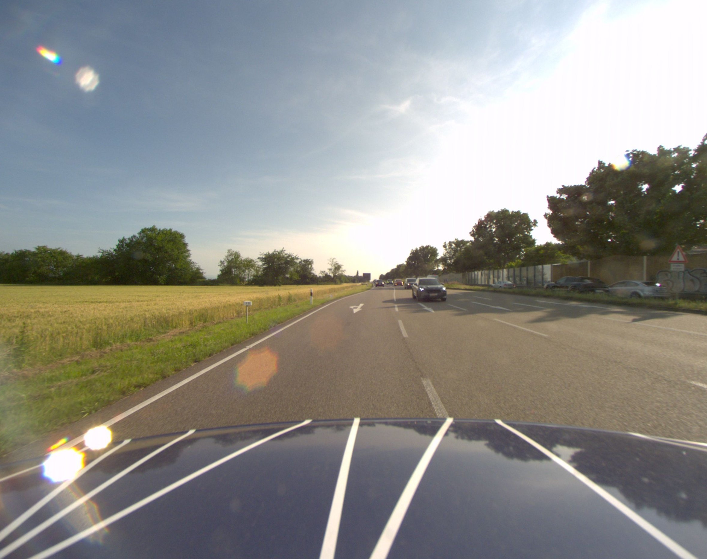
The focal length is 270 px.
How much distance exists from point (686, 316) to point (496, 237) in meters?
54.5

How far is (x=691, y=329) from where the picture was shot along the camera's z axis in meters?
8.08

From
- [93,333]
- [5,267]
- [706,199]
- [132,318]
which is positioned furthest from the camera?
[5,267]

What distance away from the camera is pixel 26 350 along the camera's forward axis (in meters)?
4.89

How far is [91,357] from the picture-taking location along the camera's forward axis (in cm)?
601

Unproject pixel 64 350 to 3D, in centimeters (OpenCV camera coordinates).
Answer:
(-609, 150, 589)

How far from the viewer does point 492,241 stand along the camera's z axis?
5590cm

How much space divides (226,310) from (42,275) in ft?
339

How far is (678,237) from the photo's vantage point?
23837 mm

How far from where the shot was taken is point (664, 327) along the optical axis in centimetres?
834

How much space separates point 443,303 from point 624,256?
2573 cm

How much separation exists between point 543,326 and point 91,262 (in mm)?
99258

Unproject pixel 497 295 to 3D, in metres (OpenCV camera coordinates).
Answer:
(13.08, 1.43, 24.69)

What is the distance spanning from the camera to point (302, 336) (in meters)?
8.29

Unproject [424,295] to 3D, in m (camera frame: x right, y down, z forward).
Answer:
(5.04, 1.14, 19.37)

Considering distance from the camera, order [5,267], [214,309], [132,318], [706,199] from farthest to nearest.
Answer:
[5,267], [706,199], [214,309], [132,318]

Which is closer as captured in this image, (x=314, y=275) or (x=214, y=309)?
(x=214, y=309)

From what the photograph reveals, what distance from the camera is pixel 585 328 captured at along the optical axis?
8.47 metres

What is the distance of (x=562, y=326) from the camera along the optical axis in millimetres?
9035

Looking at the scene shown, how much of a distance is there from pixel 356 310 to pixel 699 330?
472 inches

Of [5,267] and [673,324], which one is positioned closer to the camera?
[673,324]

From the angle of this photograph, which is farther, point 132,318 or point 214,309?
point 214,309

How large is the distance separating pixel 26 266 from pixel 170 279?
38.9m
